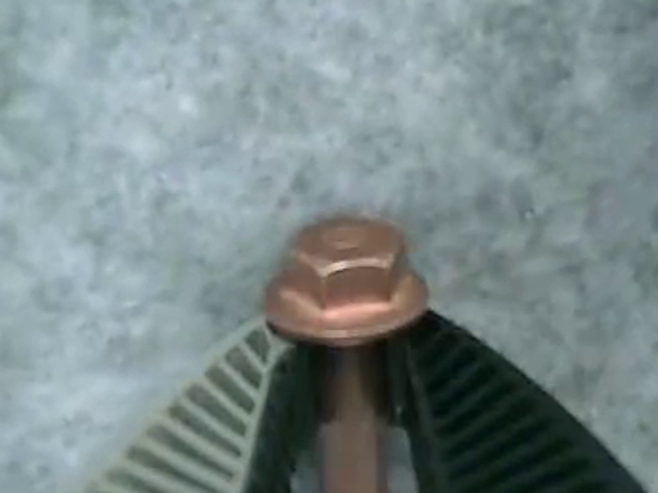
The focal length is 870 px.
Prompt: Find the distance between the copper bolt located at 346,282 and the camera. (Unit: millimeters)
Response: 108 mm from the camera.

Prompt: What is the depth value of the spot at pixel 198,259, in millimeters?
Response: Around 117 mm.

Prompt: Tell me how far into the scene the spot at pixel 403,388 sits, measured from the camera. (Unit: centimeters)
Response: Its depth is about 11.4 cm.

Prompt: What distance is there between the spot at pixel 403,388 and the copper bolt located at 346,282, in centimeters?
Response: About 1.7 cm.

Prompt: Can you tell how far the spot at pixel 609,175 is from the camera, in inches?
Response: It's 4.9 in away.

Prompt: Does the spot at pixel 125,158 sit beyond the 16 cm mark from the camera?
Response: No

